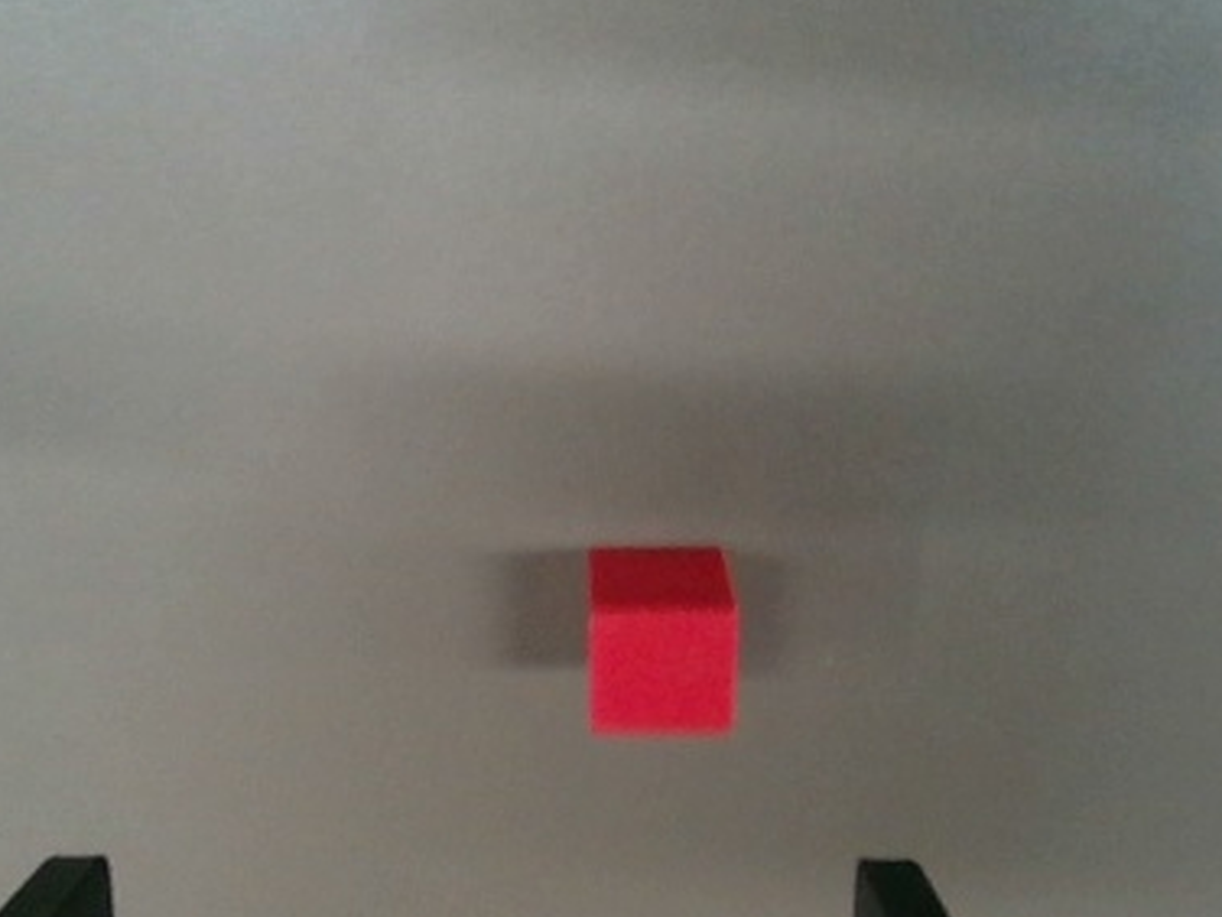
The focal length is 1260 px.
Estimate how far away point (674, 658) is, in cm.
28.2
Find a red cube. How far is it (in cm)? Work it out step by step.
Position in the image: (661, 596)
Endpoints: (663, 551), (663, 733)
Size in the image = 733 - 551 = 182 px
True size: about 4.4 cm
Depth = focal length * true size / size in the image = 1260 * 4.4 / 182 = 30.5 cm
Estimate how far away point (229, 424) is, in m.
0.301
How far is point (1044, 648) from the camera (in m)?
0.325
